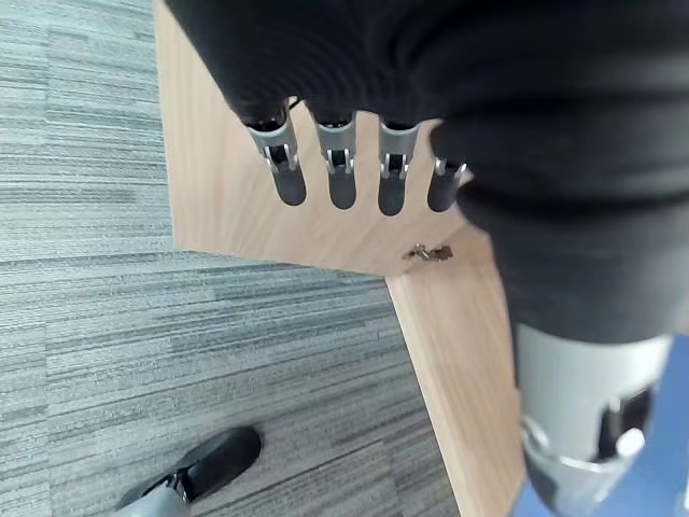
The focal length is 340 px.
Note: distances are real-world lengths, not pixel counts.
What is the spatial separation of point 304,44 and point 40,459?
1.896 ft

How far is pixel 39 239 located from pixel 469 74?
0.65m

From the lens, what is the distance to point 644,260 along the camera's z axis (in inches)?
1.96

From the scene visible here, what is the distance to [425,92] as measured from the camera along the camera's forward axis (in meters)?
0.06

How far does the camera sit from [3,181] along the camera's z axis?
501 millimetres

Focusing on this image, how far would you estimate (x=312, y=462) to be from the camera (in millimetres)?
525

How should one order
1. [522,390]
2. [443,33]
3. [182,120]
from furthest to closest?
1. [182,120]
2. [522,390]
3. [443,33]

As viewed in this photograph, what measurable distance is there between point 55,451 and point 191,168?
0.40 m

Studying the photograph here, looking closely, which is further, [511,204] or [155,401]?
[155,401]

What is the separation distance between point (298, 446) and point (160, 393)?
0.22 metres

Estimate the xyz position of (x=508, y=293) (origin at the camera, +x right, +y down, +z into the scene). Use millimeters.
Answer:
(31, 3, 67)

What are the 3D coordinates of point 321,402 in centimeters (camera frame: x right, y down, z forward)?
(-5.1, 20.7, 55.9)

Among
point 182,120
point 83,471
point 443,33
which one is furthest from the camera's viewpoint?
point 83,471

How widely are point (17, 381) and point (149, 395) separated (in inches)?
6.06

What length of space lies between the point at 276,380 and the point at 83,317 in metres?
0.29

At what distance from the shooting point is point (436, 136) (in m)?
0.07

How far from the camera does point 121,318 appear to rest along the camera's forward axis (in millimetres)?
494

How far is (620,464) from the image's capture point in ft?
0.22

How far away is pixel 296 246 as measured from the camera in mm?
553

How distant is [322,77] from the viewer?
2.80 inches

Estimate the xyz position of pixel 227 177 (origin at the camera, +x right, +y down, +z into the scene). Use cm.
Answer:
(-13.3, -10.8, 36.1)

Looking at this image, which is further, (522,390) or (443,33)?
(522,390)

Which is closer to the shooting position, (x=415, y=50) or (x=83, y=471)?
(x=415, y=50)
